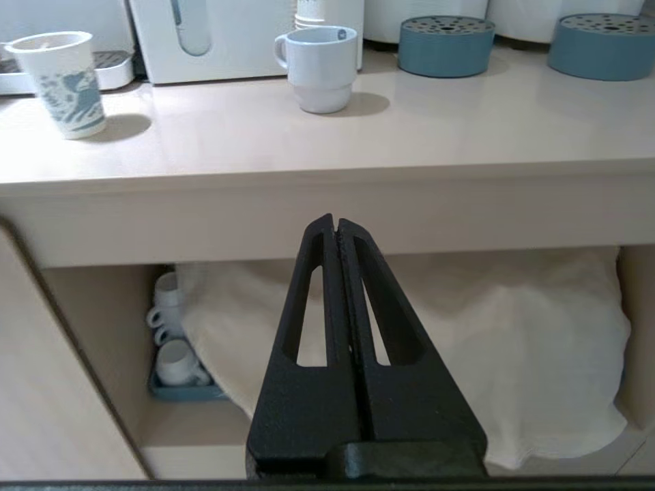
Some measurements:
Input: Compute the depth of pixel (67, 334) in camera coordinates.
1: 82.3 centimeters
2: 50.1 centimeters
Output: 2
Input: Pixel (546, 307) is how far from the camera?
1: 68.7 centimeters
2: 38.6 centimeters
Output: 1
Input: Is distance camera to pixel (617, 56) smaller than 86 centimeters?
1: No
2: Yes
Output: 2
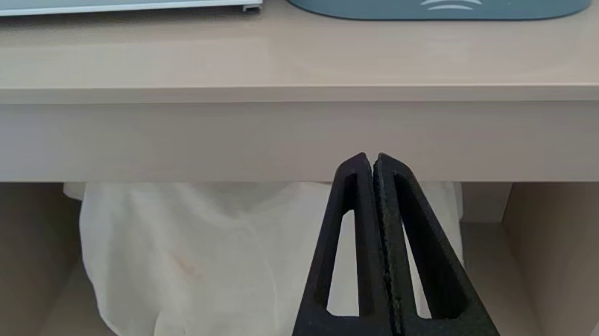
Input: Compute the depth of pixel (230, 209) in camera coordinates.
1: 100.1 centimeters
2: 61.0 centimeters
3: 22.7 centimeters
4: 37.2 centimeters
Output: 2
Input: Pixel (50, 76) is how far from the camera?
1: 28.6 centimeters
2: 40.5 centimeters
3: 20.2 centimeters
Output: 2
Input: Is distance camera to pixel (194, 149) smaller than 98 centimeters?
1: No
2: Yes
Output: 2
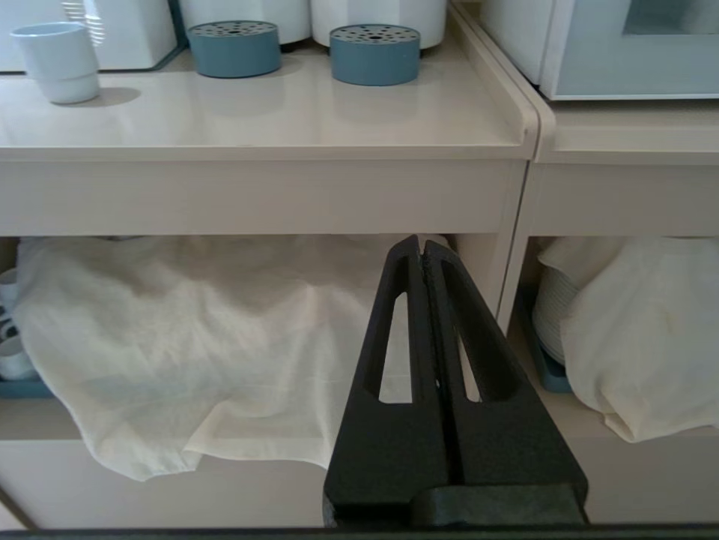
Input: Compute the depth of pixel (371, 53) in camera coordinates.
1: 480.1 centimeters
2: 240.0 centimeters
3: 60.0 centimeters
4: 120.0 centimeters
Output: 3
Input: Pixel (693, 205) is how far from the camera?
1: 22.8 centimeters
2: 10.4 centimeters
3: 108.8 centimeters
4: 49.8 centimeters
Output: 4
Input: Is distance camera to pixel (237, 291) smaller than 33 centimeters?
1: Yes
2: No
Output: 2
